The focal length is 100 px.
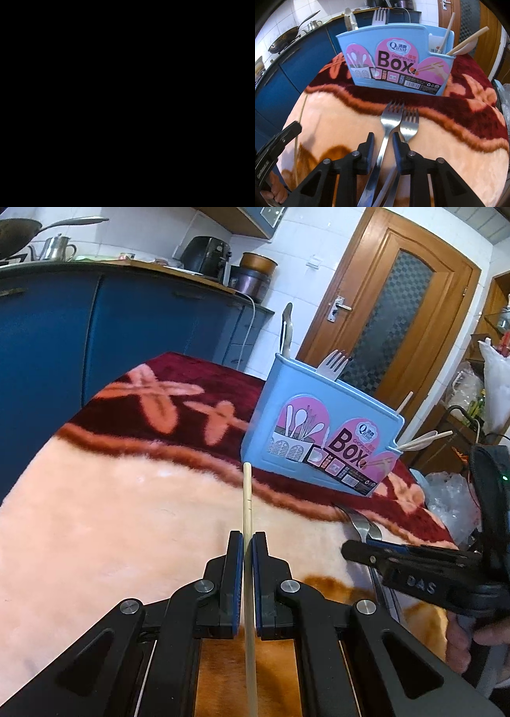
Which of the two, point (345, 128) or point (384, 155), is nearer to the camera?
point (384, 155)

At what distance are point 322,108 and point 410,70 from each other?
179mm

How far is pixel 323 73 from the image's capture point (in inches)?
10.58

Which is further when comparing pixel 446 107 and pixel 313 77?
pixel 313 77

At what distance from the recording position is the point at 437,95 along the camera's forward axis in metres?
0.155

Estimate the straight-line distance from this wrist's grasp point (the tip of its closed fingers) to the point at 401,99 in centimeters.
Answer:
6.7

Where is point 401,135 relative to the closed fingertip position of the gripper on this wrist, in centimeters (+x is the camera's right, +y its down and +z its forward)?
(2.3, -0.4, -0.5)

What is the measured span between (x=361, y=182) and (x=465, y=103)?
0.209m

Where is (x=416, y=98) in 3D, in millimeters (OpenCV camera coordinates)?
(56, -20, 154)

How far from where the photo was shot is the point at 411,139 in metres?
0.118

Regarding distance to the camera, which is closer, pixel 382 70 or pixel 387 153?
pixel 387 153

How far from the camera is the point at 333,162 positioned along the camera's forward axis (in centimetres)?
6.8

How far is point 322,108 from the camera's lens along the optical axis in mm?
175

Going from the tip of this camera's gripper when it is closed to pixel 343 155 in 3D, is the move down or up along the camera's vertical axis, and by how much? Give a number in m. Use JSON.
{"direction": "down", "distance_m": 0.026}

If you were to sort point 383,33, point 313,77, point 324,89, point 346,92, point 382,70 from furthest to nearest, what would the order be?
point 313,77 → point 324,89 → point 346,92 → point 382,70 → point 383,33

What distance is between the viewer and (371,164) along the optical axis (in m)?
0.107

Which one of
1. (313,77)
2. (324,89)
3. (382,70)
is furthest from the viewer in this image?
(313,77)

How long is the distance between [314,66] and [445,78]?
2.351 ft

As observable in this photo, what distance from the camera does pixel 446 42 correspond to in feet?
0.361

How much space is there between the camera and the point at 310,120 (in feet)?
0.541

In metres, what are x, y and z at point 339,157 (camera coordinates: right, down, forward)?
(-0.062, 0.066, 0.118)

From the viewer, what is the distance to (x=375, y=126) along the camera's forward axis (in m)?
0.137

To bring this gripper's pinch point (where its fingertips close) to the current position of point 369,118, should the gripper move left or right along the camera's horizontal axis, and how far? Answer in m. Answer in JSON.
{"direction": "left", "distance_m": 0.021}

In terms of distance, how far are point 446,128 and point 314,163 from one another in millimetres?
213

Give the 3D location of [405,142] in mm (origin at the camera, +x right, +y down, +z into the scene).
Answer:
(28, 38, 112)

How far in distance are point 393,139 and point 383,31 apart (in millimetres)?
135

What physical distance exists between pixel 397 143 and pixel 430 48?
16.6 centimetres
